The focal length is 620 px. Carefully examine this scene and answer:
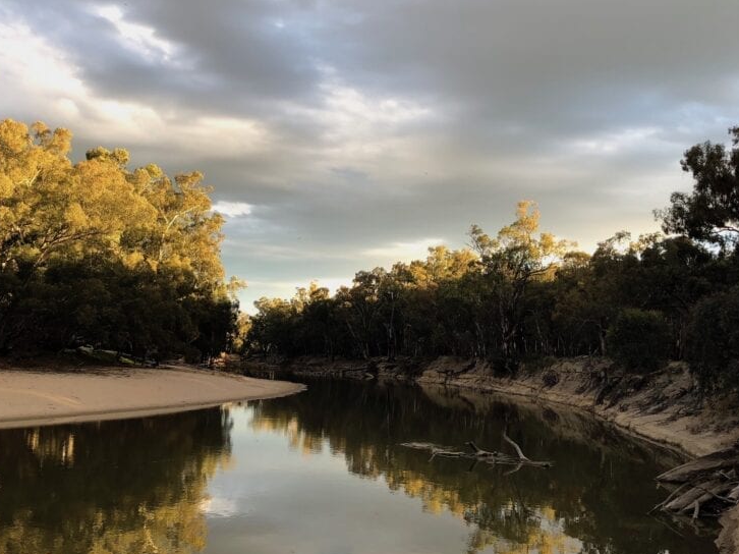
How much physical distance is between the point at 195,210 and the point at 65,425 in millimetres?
47074

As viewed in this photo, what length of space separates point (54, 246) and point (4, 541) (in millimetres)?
38692

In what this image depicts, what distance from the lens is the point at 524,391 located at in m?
67.8

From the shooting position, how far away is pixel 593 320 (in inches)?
2358

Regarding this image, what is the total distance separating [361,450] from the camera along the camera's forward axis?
102 feet

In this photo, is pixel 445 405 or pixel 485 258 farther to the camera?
pixel 485 258

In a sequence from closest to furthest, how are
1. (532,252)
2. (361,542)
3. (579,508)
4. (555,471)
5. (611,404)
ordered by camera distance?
(361,542)
(579,508)
(555,471)
(611,404)
(532,252)

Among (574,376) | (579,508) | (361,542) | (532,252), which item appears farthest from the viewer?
(532,252)

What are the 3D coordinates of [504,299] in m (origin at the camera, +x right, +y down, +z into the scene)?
(16.18, 2.70, 74.32)

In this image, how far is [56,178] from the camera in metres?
48.9

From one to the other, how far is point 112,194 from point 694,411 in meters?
45.3

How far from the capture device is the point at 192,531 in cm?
1618

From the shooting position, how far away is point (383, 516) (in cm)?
1870

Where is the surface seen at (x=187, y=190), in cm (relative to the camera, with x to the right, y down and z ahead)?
(-2244, -1068, 7694)

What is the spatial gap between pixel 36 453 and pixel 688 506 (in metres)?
23.6

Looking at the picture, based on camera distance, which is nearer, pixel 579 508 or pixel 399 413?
pixel 579 508

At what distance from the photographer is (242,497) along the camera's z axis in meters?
20.3

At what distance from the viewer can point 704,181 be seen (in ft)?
119

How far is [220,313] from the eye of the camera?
261 feet

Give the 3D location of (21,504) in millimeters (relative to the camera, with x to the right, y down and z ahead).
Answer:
(-9664, 6316, 17642)

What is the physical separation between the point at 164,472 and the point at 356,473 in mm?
7458

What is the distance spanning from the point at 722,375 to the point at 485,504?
16.3 meters

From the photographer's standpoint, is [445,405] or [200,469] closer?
[200,469]
